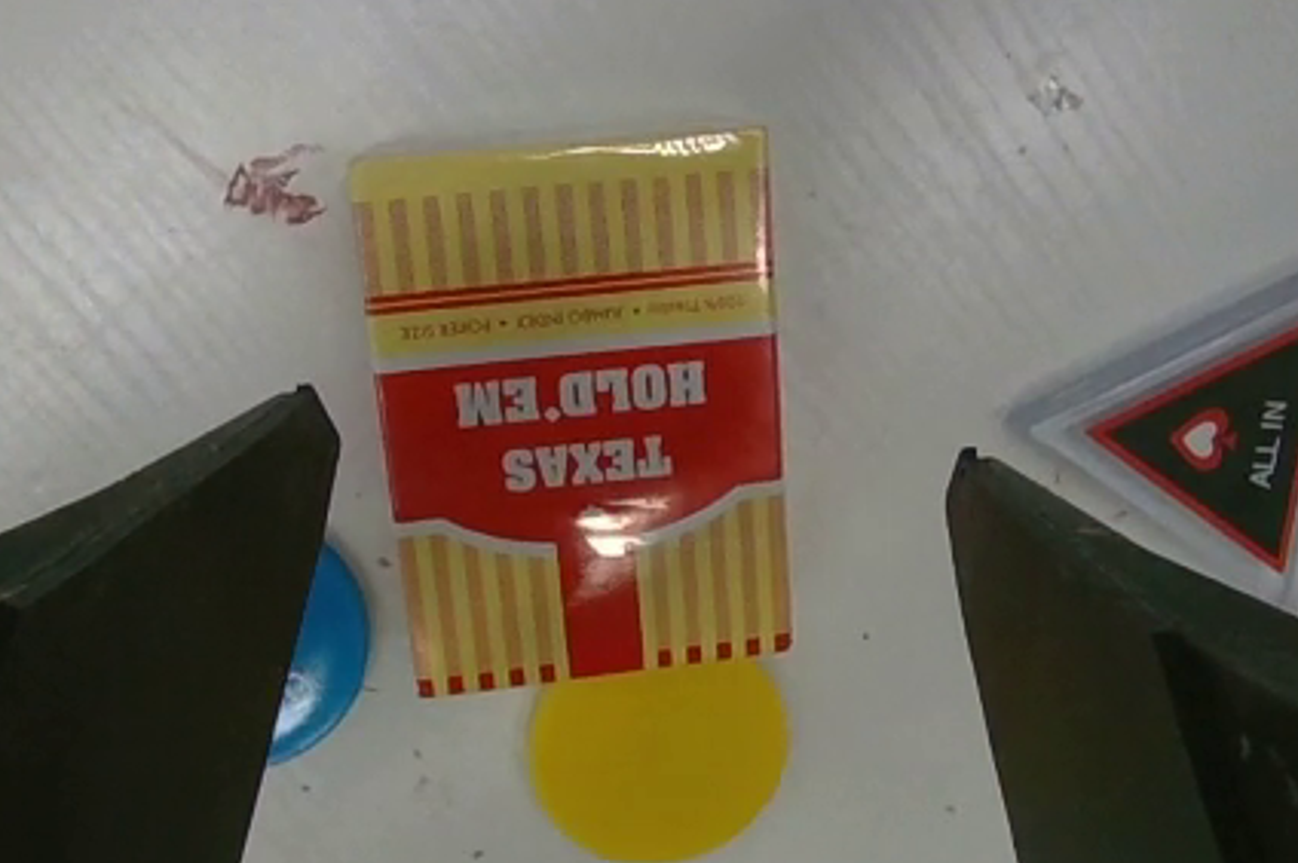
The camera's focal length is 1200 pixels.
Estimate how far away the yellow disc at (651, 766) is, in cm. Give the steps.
Physical size ~ 4.9 cm
Endpoints: (533, 782), (785, 750)
Apparent size = sqrt((785 - 533)**2 + (782 - 750)**2) = 254 px
Distance = focal length * physical size / apparent size = 1200 * 4.9 / 254 = 23.1 cm
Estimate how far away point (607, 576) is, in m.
0.202
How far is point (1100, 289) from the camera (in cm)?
22.5
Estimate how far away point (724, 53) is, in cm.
20.6
